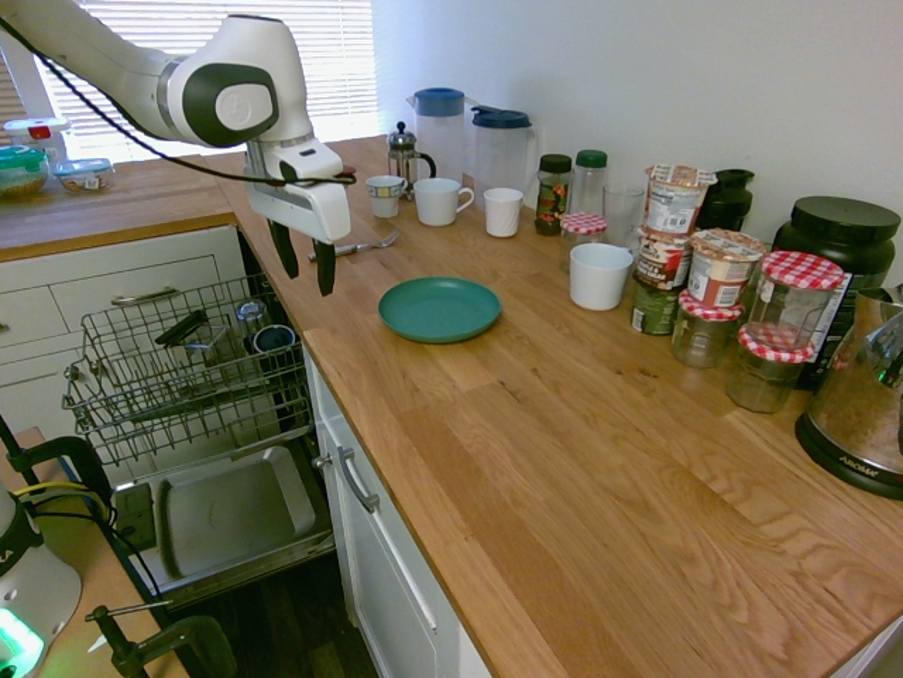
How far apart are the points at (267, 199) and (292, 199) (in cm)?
6.5
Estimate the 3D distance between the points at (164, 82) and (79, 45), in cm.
8.2
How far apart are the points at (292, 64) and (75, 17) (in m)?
0.21
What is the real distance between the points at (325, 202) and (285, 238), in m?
0.16
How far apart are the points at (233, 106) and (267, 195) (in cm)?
18.6
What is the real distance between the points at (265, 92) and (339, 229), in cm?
17.5
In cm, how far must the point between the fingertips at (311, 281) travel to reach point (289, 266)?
4.3
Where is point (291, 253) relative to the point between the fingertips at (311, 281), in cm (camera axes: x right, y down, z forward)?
-3.1, -4.3, 0.3
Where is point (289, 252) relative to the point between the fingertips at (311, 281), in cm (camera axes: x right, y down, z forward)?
-3.2, -4.5, 0.0
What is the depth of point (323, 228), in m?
0.69
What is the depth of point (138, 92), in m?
0.60
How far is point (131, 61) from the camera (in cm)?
60.3
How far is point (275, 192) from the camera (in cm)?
74.6
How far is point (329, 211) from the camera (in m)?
0.68
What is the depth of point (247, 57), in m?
0.60
